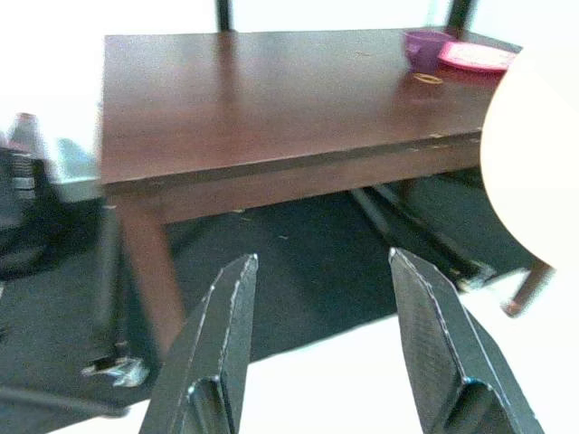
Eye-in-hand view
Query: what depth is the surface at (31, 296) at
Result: ~93.2 centimeters
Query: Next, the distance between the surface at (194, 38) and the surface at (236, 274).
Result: ~86.8 centimeters
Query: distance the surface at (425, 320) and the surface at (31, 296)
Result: ~111.2 centimeters
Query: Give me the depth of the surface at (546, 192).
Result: ~34.2 centimeters
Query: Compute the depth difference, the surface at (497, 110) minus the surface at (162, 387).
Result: ~31.0 centimeters
